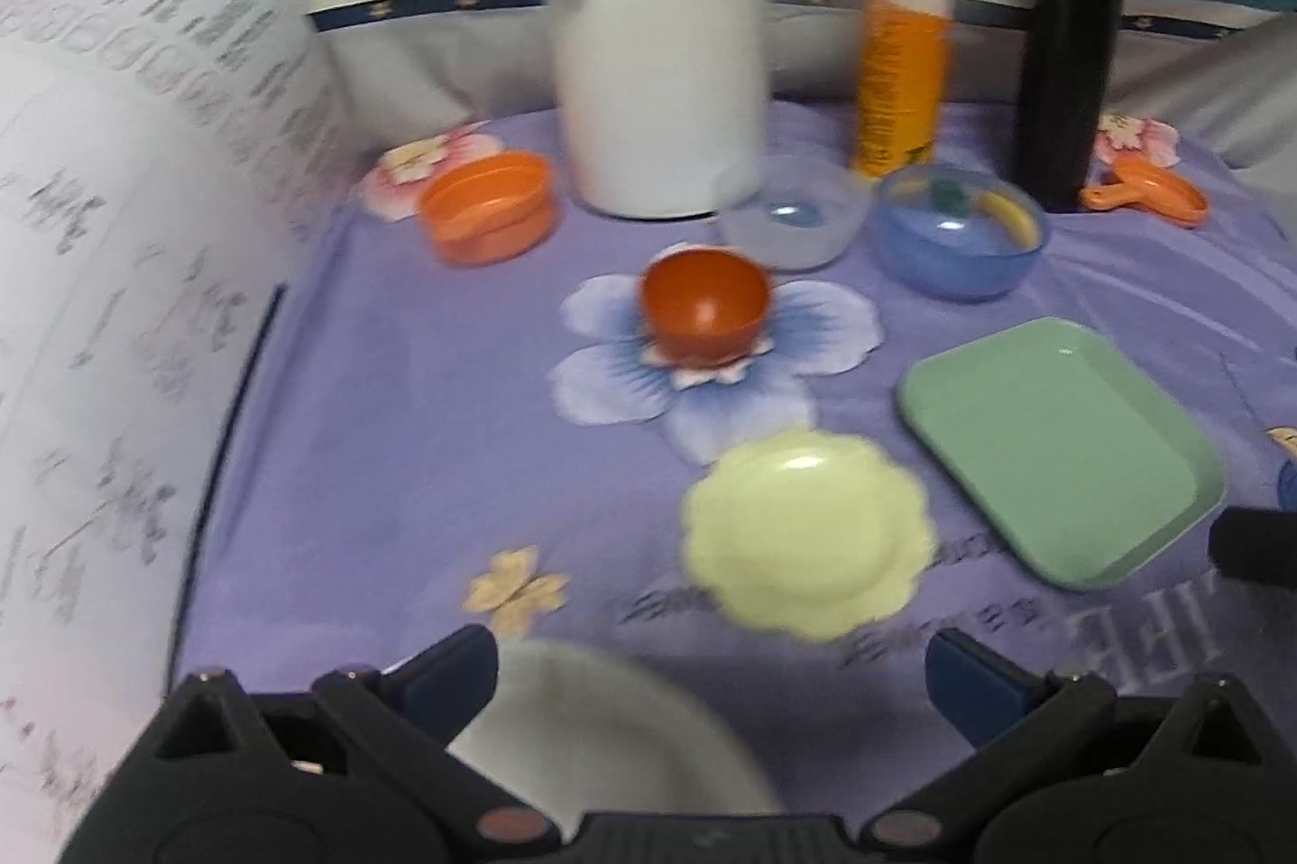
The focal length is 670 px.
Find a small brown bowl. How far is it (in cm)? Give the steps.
Pixel: (704, 302)
Edge pixels: (640, 308), (769, 308)
Span in the image = 769 - 640 = 129 px
True span: about 6.3 cm
Distance = focal length * true span / span in the image = 670 * 6.3 / 129 = 32.7 cm
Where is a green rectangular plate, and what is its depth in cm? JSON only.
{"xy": [1063, 451], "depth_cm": 28.8}
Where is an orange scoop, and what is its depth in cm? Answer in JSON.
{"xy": [1154, 194], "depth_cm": 43.9}
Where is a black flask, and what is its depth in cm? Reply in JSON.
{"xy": [1068, 54], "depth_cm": 33.6}
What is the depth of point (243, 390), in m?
0.341
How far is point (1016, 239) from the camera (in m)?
0.385
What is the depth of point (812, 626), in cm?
23.9
